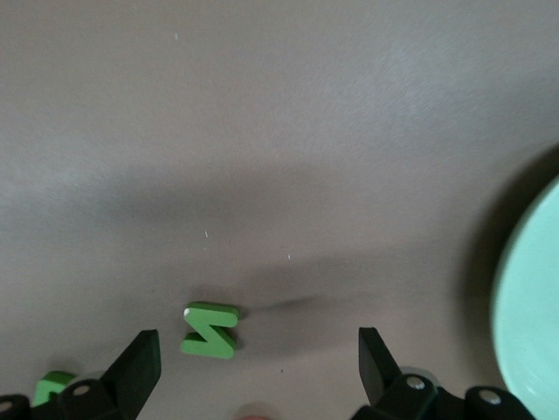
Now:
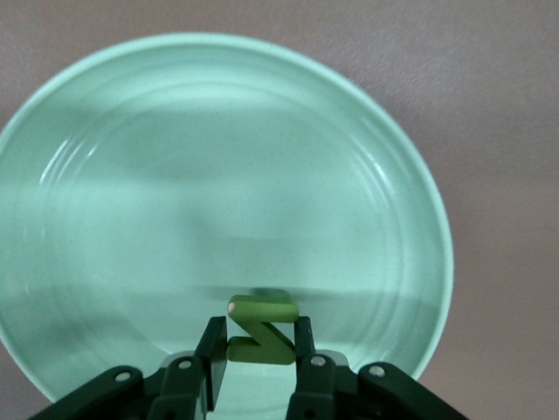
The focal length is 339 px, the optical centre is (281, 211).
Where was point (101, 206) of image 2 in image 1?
[542, 258]
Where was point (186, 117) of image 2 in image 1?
out of view
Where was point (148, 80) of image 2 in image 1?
out of view
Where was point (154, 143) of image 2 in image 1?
out of view
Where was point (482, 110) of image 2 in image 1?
out of view
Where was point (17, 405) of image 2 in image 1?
out of view
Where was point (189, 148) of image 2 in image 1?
out of view
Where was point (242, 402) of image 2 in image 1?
out of view
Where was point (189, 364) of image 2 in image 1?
on the gripper
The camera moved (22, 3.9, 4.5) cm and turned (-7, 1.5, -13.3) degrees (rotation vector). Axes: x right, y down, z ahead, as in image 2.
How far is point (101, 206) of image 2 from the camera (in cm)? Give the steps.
Match in image 1: (542, 258)
Lens distortion: small
Without the rotation = (542, 258) rotated by (7, -1.5, 13.3) degrees = (511, 272)
Shift in x = 511 − 101 = 410 px
Pixels from centre = 511 − 281 = 230 px
Depth = (focal length × move right − pixels from centre × move ahead) / shift = (339 × 22 − 230 × 4.5) / 410 = (7458 − 1035) / 410 = 6423 / 410 = 15.7 cm
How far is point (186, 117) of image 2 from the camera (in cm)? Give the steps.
Match in image 1: out of view, so can't triangulate
Depth ≈ 14.1 cm
